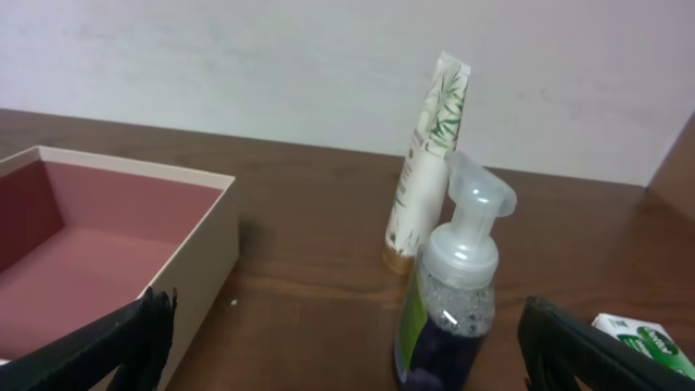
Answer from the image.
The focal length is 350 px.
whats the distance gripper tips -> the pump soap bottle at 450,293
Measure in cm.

About 11.5 centimeters

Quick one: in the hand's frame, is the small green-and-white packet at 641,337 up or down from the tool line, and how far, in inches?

Down by 6.0 inches

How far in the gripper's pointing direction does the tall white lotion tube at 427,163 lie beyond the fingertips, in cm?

About 20.7 centimeters

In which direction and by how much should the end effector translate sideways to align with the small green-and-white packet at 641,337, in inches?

Right by 9.4 inches

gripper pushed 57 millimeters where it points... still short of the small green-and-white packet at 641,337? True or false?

True

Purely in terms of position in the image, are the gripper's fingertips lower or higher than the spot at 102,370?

Higher

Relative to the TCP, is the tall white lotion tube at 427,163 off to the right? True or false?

True

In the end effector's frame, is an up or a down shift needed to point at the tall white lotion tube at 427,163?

Down

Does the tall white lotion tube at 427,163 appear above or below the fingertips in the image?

Above

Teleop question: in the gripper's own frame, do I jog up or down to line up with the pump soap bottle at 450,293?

Down

